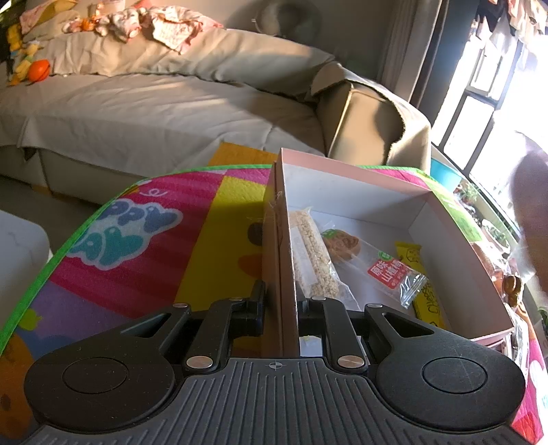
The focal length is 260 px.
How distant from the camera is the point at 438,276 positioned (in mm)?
228

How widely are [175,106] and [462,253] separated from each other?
0.778 m

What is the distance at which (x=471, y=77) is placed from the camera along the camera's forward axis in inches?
83.73

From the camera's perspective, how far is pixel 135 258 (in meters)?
0.181

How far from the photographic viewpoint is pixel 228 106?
2.447 feet

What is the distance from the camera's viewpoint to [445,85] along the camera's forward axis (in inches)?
31.78

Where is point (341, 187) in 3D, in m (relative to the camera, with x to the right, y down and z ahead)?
(0.071, -0.041, 0.262)

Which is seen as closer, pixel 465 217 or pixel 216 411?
pixel 216 411

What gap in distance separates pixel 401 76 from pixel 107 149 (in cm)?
110.2

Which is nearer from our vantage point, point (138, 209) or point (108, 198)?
point (138, 209)

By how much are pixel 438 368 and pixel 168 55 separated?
1.379 m

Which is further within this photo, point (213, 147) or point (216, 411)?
point (213, 147)

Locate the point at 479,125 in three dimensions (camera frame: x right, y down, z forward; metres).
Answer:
(2.390, -1.173, 2.107)

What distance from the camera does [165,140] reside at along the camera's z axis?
633 mm

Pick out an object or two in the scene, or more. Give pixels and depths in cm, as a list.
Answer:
- colourful play mat [136, 239]: 19.5 cm
- pink box [475, 262]: 17.9 cm
- grey sofa [171, 112]: 65.0 cm

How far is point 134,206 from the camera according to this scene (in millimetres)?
223

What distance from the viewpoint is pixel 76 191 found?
77.3 cm

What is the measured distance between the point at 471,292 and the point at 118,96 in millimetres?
1007
